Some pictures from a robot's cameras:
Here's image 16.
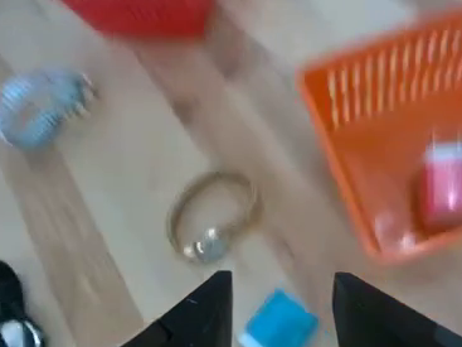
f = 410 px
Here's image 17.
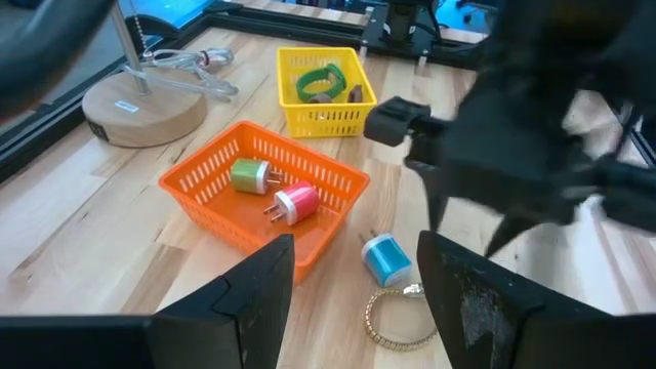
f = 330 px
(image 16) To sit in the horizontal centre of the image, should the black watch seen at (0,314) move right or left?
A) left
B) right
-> B
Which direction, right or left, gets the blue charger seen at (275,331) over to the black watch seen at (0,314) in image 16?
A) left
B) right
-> A
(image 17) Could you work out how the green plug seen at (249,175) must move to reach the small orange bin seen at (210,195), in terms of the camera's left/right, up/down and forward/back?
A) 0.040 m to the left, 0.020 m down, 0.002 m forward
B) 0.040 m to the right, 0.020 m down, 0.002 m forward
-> A
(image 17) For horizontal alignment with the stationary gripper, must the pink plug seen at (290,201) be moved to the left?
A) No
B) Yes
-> A
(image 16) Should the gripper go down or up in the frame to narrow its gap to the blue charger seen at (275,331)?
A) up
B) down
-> B
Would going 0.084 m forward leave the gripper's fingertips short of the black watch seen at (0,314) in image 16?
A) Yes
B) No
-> A
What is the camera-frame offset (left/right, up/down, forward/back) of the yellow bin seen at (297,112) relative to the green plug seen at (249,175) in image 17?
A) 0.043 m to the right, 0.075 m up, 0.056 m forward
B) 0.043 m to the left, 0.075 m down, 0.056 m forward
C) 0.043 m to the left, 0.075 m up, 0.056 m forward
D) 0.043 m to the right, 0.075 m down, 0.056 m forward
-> A
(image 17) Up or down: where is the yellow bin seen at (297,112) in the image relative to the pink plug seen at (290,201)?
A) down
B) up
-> B
